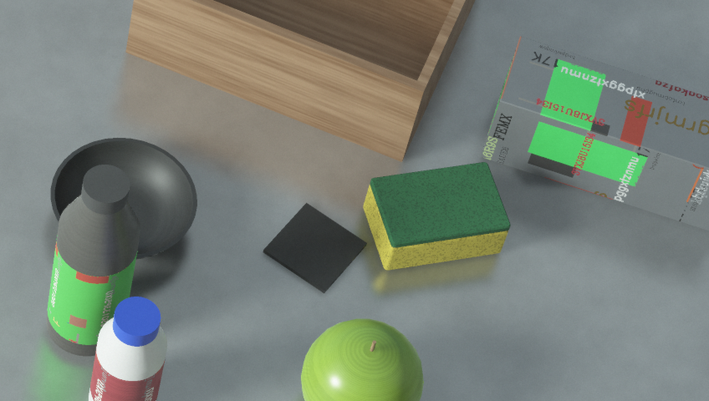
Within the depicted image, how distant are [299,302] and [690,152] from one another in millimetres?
303

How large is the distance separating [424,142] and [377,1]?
0.435 ft

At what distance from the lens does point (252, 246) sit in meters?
1.883

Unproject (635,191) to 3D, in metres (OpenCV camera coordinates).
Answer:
(0.206, -0.006, 1.944)

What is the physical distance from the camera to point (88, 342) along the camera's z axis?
1.793 meters

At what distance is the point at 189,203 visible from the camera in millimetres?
1867

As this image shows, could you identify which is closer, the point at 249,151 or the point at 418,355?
the point at 418,355

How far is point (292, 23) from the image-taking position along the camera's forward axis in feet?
6.565

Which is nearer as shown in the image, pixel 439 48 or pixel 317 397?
pixel 317 397

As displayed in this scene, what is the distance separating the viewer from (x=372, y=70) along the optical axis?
188.2 centimetres

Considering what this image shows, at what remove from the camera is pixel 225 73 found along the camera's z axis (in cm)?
194.1

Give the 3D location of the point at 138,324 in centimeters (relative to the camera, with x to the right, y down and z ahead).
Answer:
(-13.9, 8.0, 170.4)

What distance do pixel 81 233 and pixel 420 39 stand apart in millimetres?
408

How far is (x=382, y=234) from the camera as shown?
1.880 meters

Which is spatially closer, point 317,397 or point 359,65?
point 317,397

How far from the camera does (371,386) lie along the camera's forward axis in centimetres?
174.9

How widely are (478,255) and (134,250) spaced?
29.4cm

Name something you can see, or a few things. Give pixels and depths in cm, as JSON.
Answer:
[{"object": "sponge", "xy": [436, 215], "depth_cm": 188.0}, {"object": "tile", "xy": [314, 247], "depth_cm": 188.7}]
